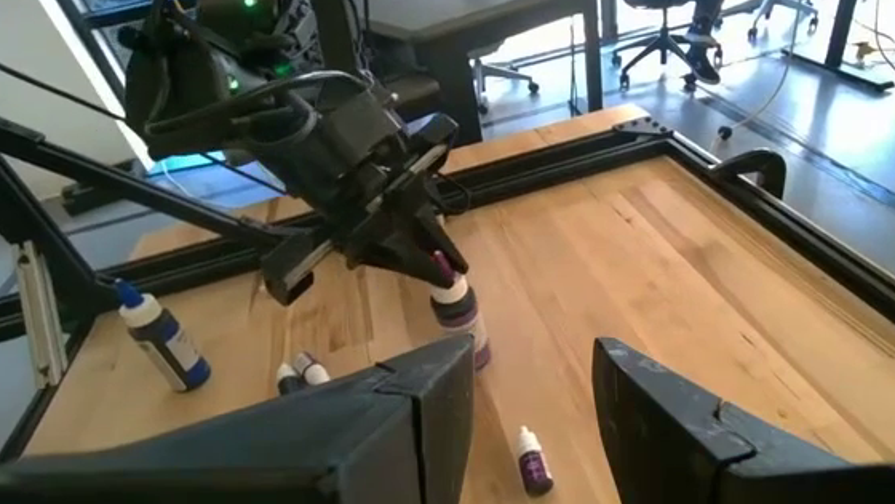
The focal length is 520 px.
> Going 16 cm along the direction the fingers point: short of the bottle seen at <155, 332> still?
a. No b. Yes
b
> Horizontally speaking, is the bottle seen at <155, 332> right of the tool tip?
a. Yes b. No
b
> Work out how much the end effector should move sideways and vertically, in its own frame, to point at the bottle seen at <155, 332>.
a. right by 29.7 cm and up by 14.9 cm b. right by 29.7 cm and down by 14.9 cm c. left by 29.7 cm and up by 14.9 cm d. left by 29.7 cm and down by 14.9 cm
d
